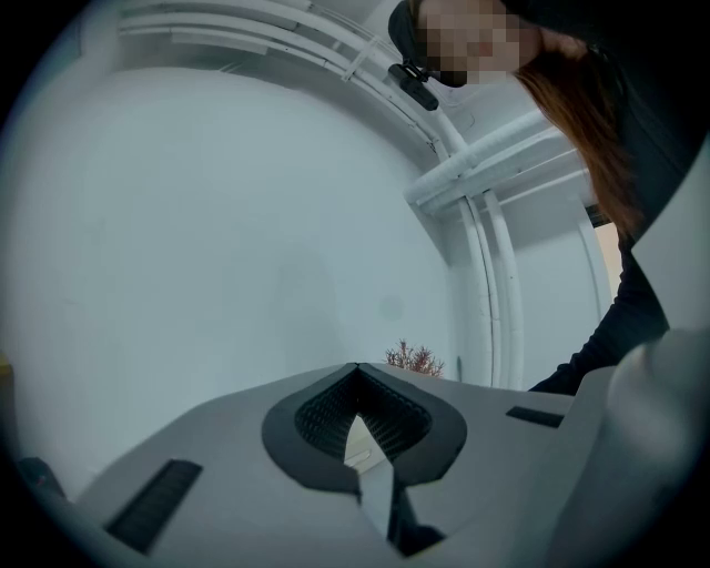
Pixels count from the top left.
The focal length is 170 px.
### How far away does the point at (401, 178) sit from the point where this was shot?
118.2 centimetres.

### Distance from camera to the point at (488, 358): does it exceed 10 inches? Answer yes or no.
Yes.

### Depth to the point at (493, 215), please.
88.2 centimetres.

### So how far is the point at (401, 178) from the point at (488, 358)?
141.6 centimetres.

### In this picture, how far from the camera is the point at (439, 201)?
115.5 centimetres.

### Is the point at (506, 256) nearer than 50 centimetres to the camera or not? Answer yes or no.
No.

